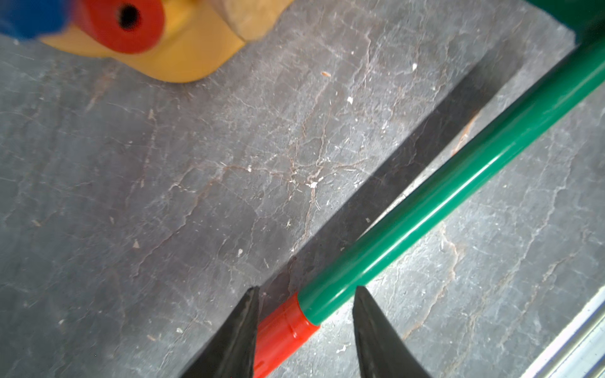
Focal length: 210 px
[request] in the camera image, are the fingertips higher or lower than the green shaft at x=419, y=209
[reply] Lower
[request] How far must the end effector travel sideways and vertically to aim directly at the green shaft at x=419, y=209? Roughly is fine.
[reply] Right: 7 centimeters, up: 2 centimeters
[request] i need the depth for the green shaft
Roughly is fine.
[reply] Approximately 12 centimeters
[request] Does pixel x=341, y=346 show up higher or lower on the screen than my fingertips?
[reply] Lower
